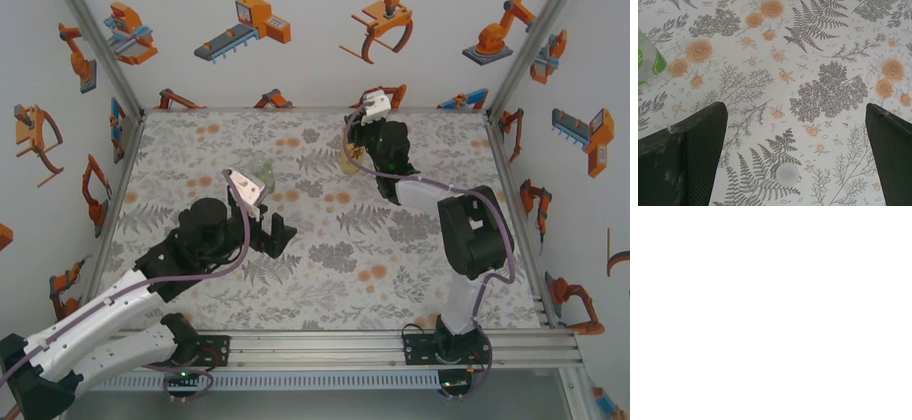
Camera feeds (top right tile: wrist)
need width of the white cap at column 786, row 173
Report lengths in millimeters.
~34 mm
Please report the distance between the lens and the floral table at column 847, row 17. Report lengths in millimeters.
~461 mm
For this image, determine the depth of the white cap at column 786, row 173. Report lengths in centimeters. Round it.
~35 cm
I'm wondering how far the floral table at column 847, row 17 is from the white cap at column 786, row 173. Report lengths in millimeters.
~289 mm
